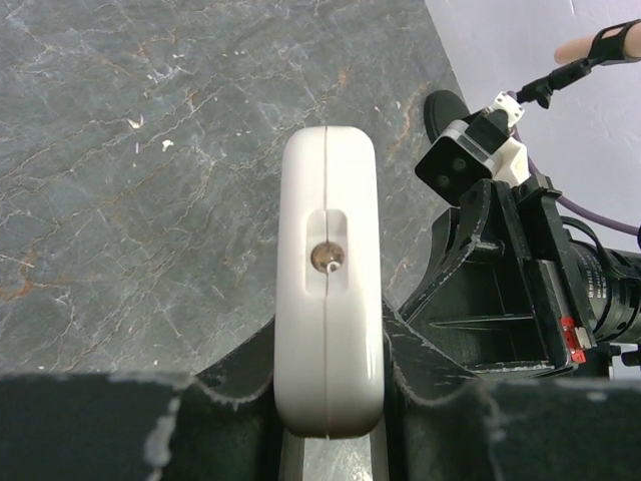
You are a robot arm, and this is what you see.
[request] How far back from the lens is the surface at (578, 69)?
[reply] 46.6 cm
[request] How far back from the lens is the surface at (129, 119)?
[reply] 30.9 cm
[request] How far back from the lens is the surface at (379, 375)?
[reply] 7.3 cm
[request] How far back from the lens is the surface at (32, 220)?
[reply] 25.9 cm
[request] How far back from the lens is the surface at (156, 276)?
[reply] 29.9 cm
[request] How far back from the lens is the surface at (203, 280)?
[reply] 32.1 cm
